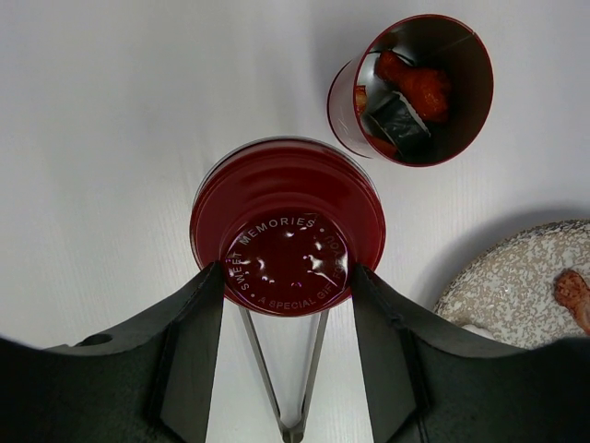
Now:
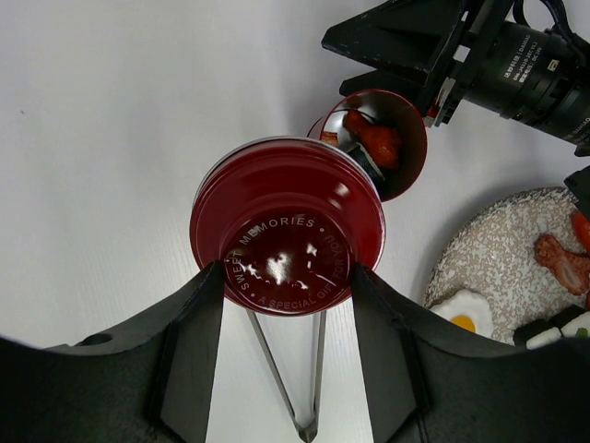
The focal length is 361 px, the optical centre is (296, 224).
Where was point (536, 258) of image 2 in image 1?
[555, 296]
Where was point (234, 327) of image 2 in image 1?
hidden
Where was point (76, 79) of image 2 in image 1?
[32, 49]
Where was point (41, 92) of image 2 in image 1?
out of view
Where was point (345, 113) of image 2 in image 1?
moved
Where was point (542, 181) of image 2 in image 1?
[576, 209]
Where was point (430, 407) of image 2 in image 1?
on the gripper
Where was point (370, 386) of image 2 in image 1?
on the gripper
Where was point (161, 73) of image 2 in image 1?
[137, 49]
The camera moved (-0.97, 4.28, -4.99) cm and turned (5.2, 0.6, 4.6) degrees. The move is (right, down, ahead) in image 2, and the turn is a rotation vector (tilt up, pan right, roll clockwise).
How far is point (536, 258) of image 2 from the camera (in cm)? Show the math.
In image 1: (555, 296)
Lens distortion: small
Corrected for the turn = (555, 296) rotated by (-5.2, -0.6, -4.6) degrees = (561, 309)
Parallax in y = 309 - 258 = 51 px
Pixels from centre = 309 - 224 = 85 px
Depth = (focal length * move down - pixels from centre * move ahead) / parallax = (361 * 4.28 - 85 * (-4.99)) / 51 = (1545.08 - (-424.15)) / 51 = 1969.23 / 51 = 38.6 cm
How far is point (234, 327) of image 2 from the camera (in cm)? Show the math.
In image 1: hidden, so can't triangulate
Depth by eye ~ 37.9 cm
